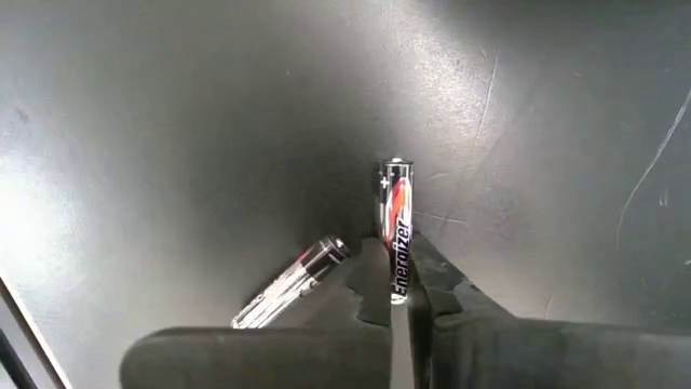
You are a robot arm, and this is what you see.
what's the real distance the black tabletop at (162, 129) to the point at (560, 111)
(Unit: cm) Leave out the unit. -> 11.9
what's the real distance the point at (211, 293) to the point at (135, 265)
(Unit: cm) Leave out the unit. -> 2.6
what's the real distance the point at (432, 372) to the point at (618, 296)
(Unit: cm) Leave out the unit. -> 9.5
